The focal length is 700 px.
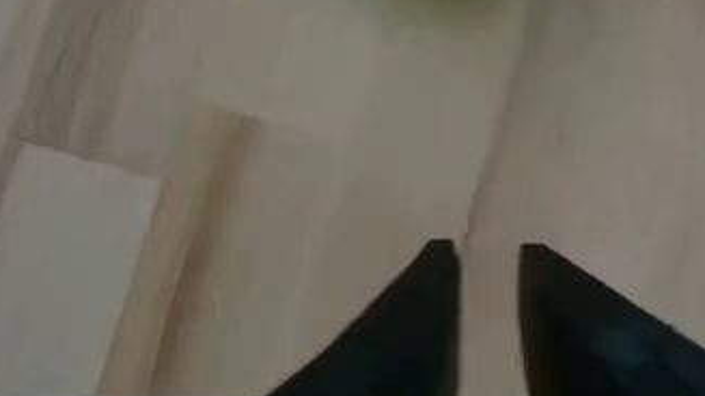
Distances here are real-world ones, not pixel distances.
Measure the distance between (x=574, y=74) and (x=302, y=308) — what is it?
115 millimetres

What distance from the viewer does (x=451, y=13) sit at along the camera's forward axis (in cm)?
22.1

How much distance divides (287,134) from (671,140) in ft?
0.414

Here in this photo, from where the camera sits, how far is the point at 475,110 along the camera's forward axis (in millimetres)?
220

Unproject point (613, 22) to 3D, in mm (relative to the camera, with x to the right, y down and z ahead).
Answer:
(87, -59, 222)

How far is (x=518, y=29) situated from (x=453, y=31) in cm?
2.2

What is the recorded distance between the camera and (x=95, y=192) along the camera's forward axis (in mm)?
216

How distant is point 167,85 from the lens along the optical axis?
0.714 ft

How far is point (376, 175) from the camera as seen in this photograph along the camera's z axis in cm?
21.9

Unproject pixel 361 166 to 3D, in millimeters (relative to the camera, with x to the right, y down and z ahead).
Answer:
(3, -10, 219)

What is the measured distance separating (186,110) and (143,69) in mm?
18

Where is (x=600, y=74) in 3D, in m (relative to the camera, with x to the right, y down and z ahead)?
(0.082, -0.041, 0.222)

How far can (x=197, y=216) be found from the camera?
217mm

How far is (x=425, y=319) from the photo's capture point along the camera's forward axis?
0.078 metres

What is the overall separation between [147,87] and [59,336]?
77 mm

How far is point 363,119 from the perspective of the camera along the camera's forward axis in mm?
219

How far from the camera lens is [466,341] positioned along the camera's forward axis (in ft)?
0.717

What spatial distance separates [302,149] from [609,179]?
99 millimetres
